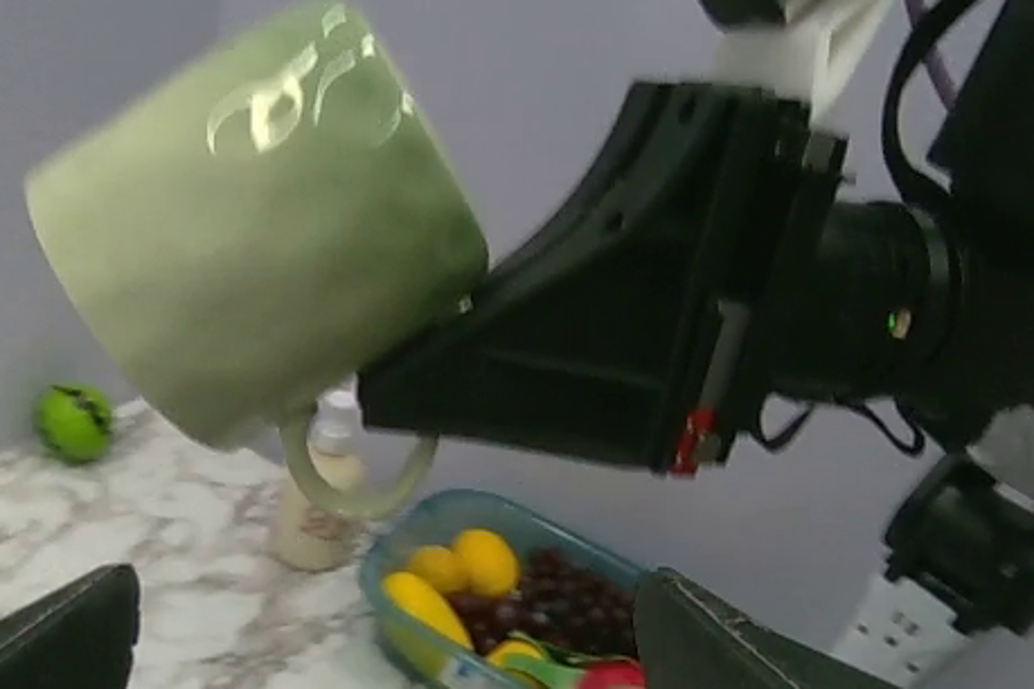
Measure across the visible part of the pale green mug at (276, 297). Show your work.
Real span ≈ 8.7 cm
Edge pixels: (137, 391), (454, 179)
Apparent span = sqrt((454 - 137)^2 + (391 - 179)^2) = 381 px
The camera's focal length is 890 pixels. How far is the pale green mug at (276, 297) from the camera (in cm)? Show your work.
Depth = focal length * real span / apparent span = 890 * 8.7 / 381 = 20.3 cm
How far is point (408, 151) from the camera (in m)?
0.20
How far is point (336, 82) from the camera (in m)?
0.19
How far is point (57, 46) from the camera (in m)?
0.77
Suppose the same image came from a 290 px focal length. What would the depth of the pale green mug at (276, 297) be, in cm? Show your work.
Depth = focal length * real span / apparent span = 290 * 8.7 / 381 = 6.6 cm
